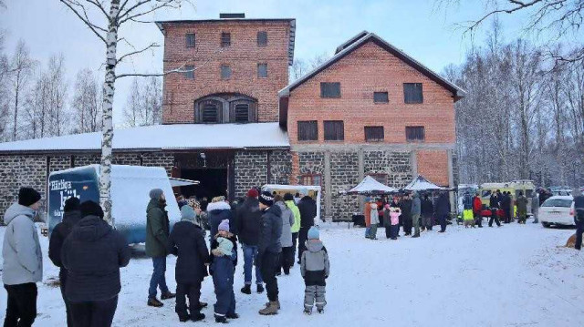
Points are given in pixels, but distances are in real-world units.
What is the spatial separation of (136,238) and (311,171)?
1276cm

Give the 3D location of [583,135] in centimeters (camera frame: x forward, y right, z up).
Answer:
(2497, 1714, 166)

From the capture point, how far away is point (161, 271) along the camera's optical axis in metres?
6.43

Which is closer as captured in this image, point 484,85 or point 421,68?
point 421,68

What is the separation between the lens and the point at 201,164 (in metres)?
22.3

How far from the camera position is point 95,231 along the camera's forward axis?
147 inches

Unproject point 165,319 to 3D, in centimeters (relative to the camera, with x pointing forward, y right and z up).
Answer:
(575, -171, -211)

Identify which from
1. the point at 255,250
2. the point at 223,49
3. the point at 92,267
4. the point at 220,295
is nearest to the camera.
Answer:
the point at 92,267

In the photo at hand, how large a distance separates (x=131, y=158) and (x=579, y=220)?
63.1 feet

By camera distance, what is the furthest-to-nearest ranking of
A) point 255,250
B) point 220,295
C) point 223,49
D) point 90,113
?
point 90,113 → point 223,49 → point 255,250 → point 220,295

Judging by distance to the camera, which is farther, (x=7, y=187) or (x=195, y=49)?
(x=195, y=49)

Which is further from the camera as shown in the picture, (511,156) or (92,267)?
(511,156)

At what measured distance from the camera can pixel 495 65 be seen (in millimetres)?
29938

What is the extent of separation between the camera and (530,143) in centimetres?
3500

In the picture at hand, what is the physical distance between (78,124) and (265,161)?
2202cm

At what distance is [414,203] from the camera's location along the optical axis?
1564cm

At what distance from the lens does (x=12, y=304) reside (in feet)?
15.3

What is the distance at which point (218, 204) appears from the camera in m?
7.73

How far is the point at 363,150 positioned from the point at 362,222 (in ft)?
14.3

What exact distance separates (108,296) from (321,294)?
320cm

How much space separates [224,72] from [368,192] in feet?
46.8

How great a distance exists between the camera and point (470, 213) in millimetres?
18609

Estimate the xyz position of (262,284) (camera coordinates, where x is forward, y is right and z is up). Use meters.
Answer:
(7.62, -0.53, -2.18)
